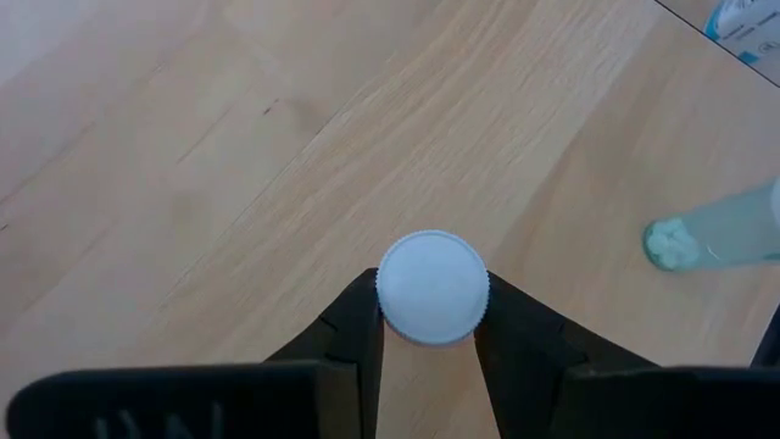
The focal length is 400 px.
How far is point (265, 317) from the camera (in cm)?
14.5
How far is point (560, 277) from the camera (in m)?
0.161
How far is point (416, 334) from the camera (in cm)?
8.7
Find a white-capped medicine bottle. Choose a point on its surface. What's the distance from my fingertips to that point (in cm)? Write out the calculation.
Where the fingertips would meet: pixel (430, 292), depth ~ 11.0 cm
White-capped medicine bottle: pixel (433, 287), depth ~ 9.0 cm
Forward = object depth - fingertip depth = 9.0 - 11.0 = -2.0 cm
Right of the fingertips ~ -0.1 cm
Down from the fingertips ~ -0.4 cm
Straight-line distance = sqrt(forward**2 + right**2 + down**2) = sqrt((-2.0)**2 + (-0.1)**2 + (-0.4)**2) = 2.0 cm
